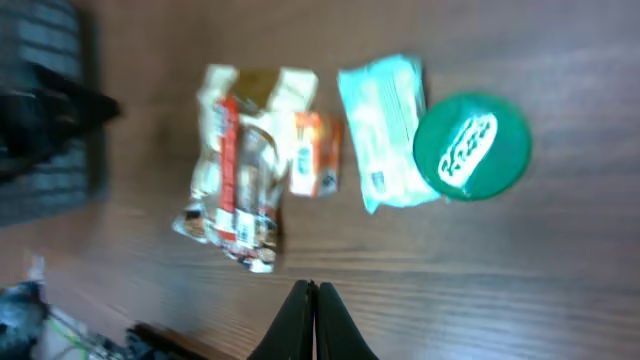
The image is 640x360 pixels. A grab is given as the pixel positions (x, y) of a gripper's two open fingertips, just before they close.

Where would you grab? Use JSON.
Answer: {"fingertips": [[462, 211], [481, 83]]}

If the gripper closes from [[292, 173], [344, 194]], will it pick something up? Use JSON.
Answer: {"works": true}

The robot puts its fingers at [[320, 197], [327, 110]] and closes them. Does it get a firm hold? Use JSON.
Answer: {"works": true}

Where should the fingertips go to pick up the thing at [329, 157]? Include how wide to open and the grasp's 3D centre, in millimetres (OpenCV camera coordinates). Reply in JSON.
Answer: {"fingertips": [[314, 197], [331, 110]], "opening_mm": 86, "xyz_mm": [5, -22, 315]}

